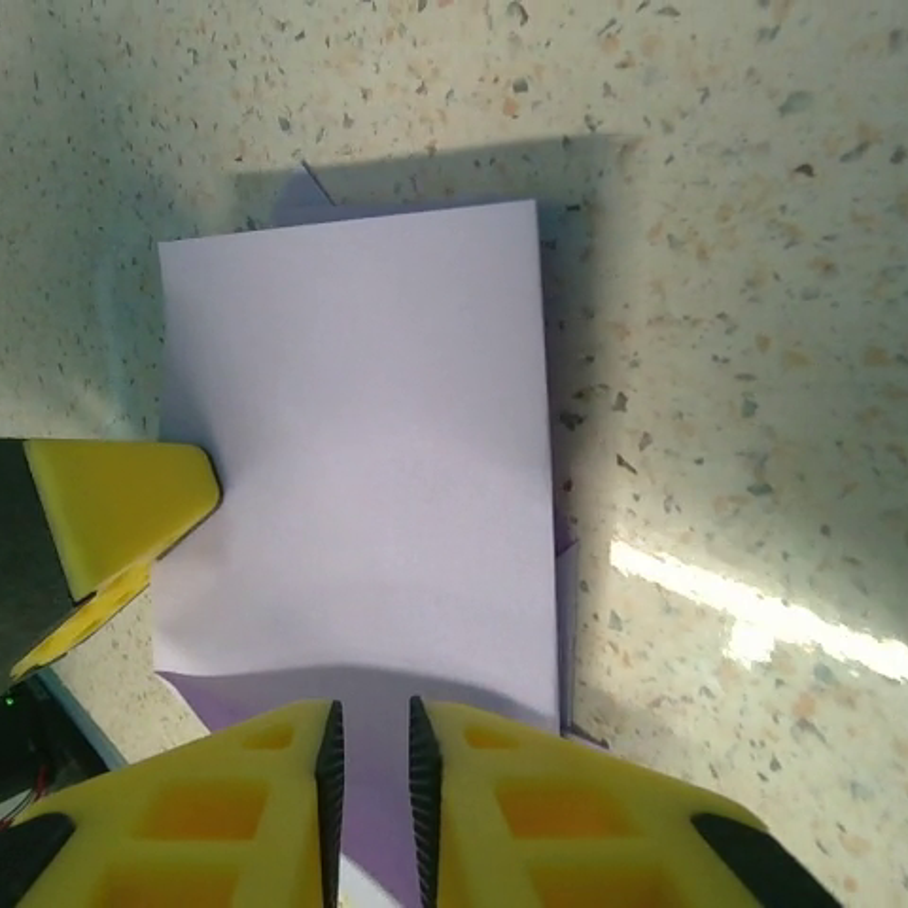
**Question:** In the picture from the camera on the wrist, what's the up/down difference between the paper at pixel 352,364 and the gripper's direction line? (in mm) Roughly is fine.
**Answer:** 25 mm up

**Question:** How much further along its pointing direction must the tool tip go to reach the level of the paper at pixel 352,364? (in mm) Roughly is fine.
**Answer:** 71 mm

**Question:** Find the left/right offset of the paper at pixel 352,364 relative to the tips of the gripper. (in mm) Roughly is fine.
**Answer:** 4 mm left

